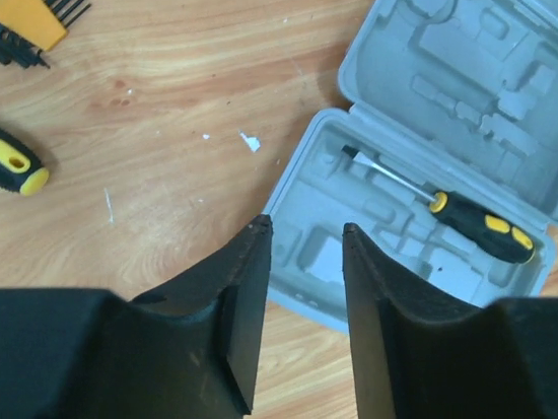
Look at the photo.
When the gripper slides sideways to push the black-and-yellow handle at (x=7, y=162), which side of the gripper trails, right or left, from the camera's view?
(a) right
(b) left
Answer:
a
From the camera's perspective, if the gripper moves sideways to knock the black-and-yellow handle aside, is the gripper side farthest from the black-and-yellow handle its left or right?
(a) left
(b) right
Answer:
b
